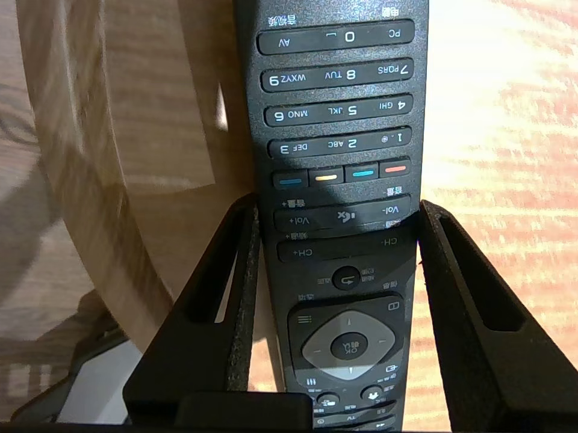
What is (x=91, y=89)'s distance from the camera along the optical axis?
112mm

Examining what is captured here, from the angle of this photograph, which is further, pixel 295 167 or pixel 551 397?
pixel 295 167

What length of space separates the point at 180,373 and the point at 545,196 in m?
0.16

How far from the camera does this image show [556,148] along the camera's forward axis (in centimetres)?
14.8

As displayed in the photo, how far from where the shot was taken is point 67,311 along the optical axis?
0.75 metres

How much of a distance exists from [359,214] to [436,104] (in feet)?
0.20

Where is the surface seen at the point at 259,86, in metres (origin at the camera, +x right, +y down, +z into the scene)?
(-0.007, -0.030, 0.092)

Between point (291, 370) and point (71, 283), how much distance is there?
73.1 cm

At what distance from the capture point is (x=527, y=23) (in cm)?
13.3

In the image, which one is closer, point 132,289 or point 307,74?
point 307,74

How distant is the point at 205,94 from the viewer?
12.1 centimetres

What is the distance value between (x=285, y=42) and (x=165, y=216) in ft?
0.23

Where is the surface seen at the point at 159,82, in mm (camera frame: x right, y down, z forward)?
(-37, -39, 117)

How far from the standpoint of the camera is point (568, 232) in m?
0.17

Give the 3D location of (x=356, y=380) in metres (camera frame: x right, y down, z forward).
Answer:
(0.021, 0.052, 0.123)

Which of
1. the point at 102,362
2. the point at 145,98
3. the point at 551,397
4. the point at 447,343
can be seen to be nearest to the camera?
the point at 551,397

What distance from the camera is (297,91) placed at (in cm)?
9.3

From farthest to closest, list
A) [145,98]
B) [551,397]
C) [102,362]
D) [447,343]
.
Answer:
[102,362], [145,98], [447,343], [551,397]

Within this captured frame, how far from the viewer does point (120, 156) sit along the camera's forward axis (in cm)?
12.1

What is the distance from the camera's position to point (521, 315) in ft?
0.24

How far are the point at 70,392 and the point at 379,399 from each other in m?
0.56

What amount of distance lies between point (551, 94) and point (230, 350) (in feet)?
0.48

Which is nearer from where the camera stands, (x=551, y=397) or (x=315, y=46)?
(x=551, y=397)
